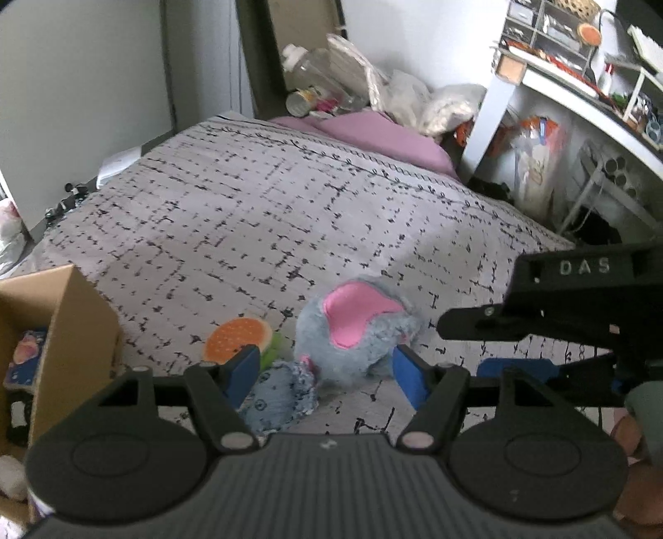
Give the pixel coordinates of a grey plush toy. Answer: (353, 327)
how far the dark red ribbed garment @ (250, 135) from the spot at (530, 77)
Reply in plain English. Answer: The camera can't see the dark red ribbed garment from here.
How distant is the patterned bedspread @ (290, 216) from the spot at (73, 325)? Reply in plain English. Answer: The segment joining the spot at (73, 325) and the patterned bedspread @ (290, 216) has a length of 26.4 centimeters.
